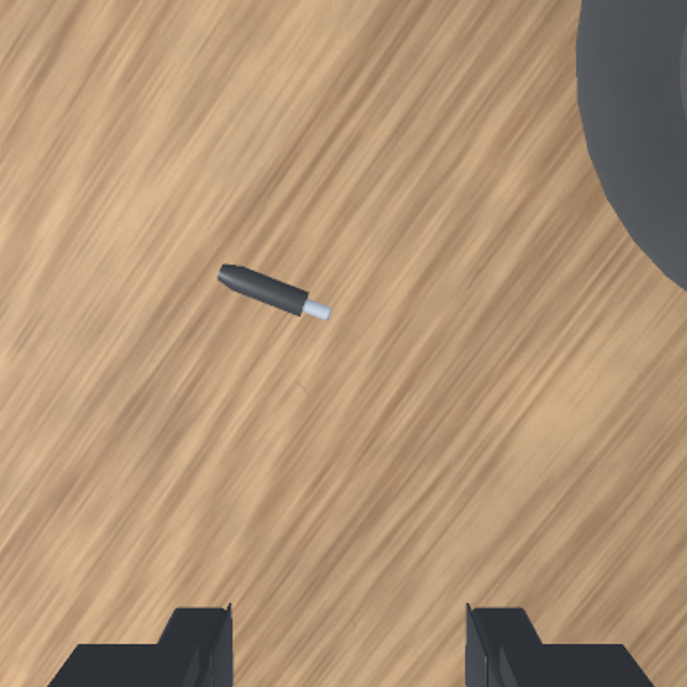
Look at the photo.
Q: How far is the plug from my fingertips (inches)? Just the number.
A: 5.4
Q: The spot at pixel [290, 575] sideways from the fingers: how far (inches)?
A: left by 1.0
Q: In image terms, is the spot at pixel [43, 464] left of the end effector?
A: yes
